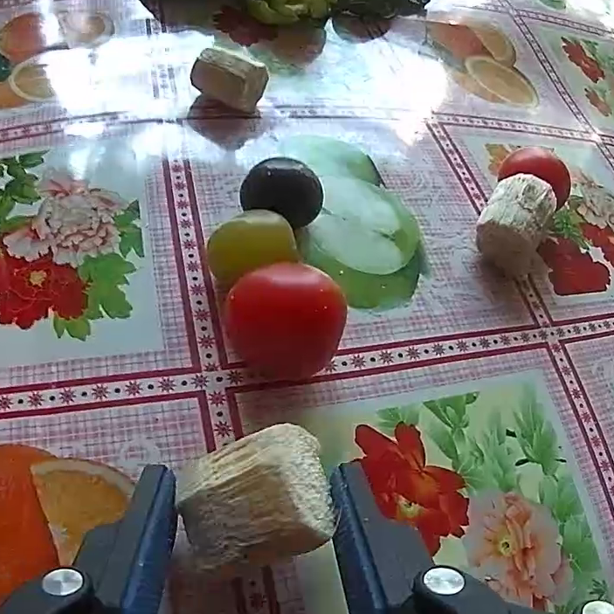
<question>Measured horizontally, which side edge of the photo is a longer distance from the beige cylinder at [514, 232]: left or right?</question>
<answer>left</answer>
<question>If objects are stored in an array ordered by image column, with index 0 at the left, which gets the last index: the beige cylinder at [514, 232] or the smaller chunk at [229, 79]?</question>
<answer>the beige cylinder</answer>
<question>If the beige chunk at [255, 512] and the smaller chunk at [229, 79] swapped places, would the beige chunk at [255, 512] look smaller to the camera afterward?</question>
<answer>yes</answer>
